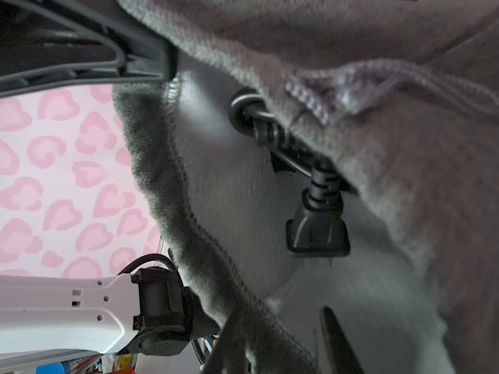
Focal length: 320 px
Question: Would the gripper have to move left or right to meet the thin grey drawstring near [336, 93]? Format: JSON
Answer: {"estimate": "right"}

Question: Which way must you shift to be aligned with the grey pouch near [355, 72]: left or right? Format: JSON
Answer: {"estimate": "right"}

